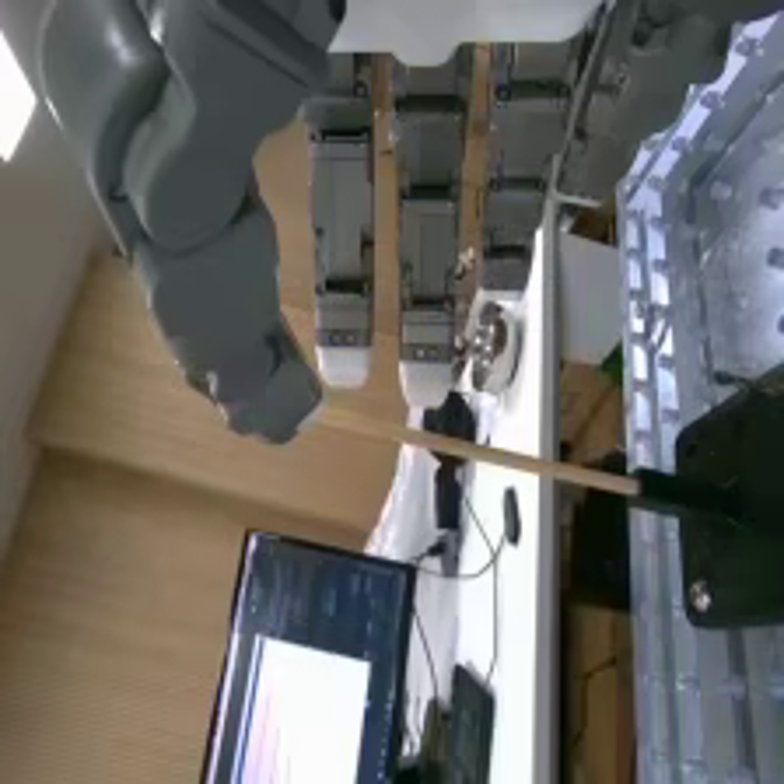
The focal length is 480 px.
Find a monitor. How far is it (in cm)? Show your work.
Location: (313, 670)
Opposite edges: (228, 657), (400, 688)
Size in pixels = √((400 - 228)² + (688 - 657)²) = 175 px
True size ≈ 31.1 cm
Distance = focal length × true size / size in pixels = 480 × 31.1 / 175 = 85.3 cm
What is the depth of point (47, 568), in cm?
243.2
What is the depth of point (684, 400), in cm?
25.3
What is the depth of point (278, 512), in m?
2.595
